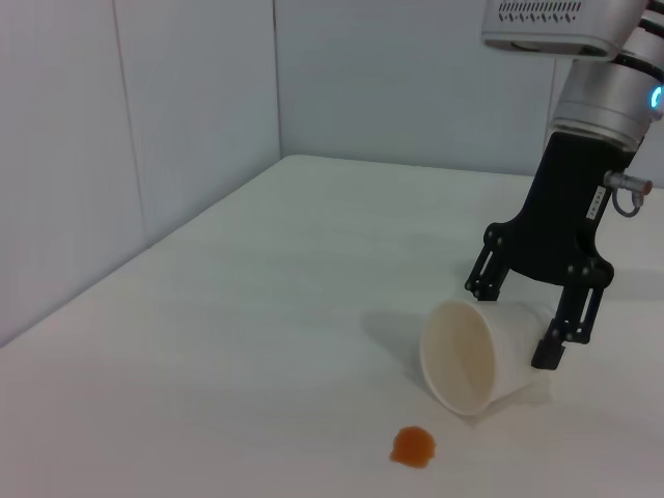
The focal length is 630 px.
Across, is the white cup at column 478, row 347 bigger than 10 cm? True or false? False.
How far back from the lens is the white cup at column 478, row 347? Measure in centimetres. 40.2 cm.
